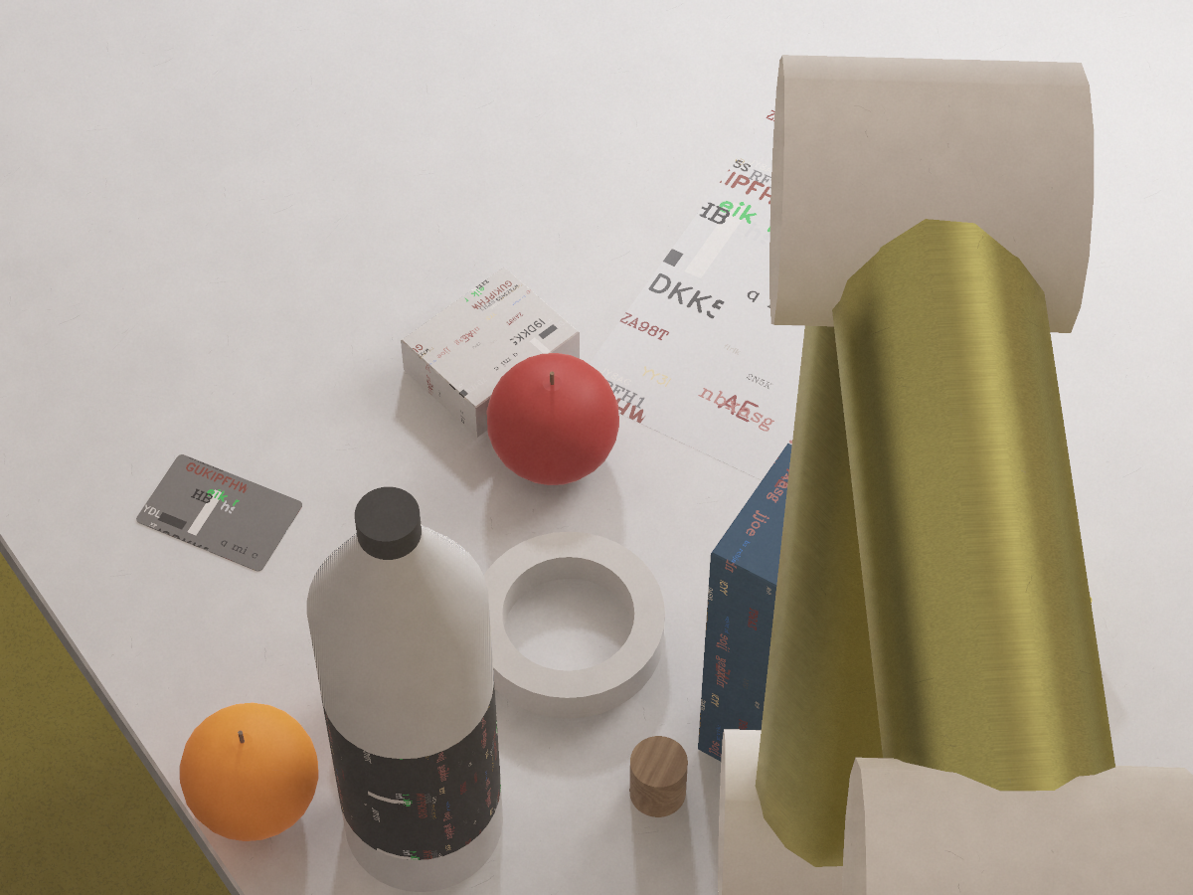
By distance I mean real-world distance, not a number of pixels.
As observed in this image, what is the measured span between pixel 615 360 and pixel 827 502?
68.5 cm

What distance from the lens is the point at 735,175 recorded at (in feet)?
5.68

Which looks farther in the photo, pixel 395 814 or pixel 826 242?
pixel 395 814

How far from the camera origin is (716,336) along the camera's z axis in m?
1.66

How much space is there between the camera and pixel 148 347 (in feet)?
5.42

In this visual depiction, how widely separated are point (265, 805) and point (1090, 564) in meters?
0.51

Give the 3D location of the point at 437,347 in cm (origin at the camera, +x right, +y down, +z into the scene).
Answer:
(-9.7, -6.1, 161.2)

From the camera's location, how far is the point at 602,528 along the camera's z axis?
5.171 feet

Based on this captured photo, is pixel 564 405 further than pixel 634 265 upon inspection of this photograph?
No

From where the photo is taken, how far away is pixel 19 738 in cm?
245.7

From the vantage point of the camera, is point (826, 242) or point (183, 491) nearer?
point (826, 242)

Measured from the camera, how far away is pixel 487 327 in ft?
5.32

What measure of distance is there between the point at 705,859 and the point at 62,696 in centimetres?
117.2

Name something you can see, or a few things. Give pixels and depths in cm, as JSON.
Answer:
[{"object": "bottle", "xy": [409, 696], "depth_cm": 126.3}]

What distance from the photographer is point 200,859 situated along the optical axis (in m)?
2.39

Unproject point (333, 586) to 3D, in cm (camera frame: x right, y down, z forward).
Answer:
(-12.4, 6.6, 124.9)

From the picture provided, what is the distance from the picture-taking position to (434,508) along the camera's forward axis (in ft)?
5.20

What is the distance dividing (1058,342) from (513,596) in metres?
0.39
